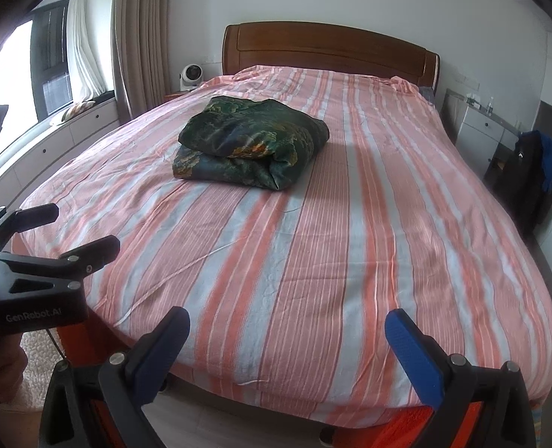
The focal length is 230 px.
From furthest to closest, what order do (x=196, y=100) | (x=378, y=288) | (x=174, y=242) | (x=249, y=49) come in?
(x=249, y=49) > (x=196, y=100) > (x=174, y=242) > (x=378, y=288)

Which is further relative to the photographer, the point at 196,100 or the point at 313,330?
the point at 196,100

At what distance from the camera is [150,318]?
9.61 inches

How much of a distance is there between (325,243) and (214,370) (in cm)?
23.5

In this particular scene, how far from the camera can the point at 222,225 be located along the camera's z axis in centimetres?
36.8

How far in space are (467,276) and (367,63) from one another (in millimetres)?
1759

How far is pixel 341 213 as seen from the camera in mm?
401

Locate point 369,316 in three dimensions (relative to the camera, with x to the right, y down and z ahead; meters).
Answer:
(0.115, 0.113, 0.253)

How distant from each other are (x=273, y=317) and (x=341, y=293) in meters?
0.093

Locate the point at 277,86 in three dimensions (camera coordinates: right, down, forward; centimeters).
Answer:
(0.3, -88.4, 129.1)

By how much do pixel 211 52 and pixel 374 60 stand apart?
145.4cm

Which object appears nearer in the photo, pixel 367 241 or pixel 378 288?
pixel 378 288

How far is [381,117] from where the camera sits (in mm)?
1013

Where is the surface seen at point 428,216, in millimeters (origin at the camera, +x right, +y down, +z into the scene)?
(321, -23, 415)

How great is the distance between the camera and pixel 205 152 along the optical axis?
17.68 inches

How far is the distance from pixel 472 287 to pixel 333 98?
1238 mm

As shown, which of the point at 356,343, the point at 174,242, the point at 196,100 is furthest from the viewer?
the point at 196,100

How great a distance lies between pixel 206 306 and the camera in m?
0.263

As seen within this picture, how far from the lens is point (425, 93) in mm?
1290

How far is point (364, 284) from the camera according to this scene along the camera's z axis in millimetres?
289

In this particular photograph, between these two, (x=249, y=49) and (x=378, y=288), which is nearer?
(x=378, y=288)

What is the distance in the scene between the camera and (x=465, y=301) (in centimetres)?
26.0

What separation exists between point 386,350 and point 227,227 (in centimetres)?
29.1
